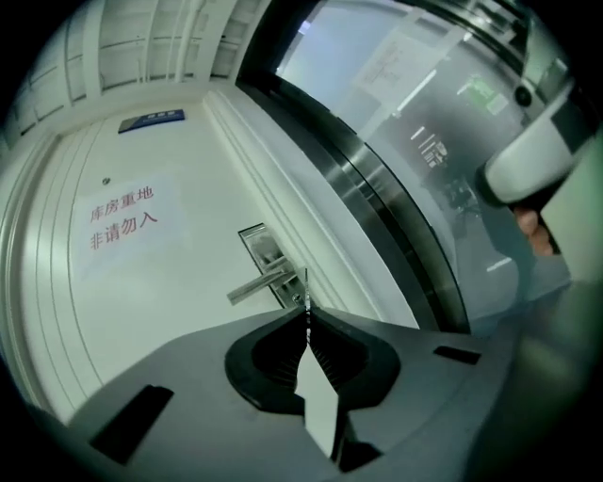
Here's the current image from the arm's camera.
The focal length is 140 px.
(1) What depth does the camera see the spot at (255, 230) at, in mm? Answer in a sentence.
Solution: It's roughly 327 millimetres from the lens.
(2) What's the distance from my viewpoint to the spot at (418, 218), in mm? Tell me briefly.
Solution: 442 millimetres from the camera.
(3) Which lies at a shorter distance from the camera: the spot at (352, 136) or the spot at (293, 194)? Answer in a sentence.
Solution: The spot at (293, 194) is closest.
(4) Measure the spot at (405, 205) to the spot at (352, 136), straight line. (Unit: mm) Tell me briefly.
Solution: About 351 millimetres apart.
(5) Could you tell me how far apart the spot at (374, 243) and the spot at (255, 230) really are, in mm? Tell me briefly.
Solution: Roughly 408 millimetres in a straight line.
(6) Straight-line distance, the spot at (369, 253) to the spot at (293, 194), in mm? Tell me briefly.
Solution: Around 317 millimetres, point to point.
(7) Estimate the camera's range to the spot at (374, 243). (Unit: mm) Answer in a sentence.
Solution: It's 487 millimetres away.
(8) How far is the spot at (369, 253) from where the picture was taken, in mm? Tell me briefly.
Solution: 458 millimetres from the camera.
